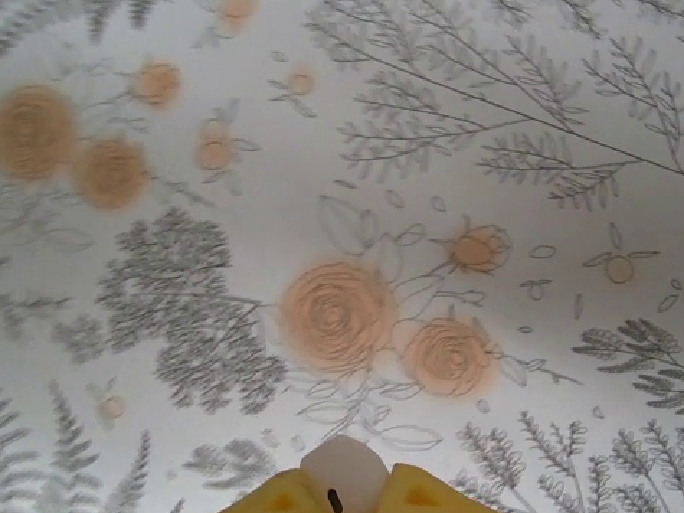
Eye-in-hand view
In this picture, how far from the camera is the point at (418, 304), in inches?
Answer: 7.8 in
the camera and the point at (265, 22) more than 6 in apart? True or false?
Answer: true
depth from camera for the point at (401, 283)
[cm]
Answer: 20.0 cm
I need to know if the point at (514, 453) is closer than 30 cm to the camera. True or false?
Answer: true
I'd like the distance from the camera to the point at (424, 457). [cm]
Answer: 19.0 cm
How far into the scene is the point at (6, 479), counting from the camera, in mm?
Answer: 210 mm
